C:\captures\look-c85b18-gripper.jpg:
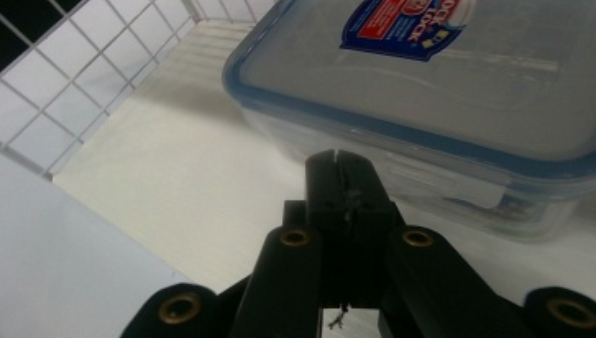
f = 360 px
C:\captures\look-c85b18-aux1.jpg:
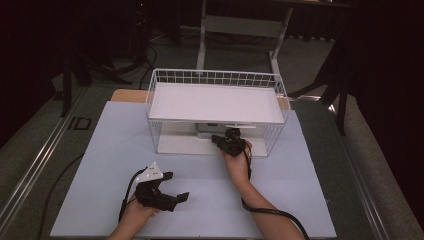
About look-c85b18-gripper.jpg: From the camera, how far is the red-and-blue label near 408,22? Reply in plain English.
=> The red-and-blue label near 408,22 sits about 11.6 centimetres away.
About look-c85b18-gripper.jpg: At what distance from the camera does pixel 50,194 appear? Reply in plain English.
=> Roughly 23.6 centimetres.
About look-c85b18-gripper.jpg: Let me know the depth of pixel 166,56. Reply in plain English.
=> 25.6 centimetres, roughly.
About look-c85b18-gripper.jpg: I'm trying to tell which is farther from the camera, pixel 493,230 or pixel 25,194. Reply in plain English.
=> Pixel 25,194 is further away.
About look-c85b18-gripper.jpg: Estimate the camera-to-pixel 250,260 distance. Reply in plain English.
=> Close to 14.2 centimetres.
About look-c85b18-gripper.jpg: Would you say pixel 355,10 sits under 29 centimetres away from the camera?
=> Yep.
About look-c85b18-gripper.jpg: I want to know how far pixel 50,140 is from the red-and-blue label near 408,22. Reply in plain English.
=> It comes to 27.8 centimetres.
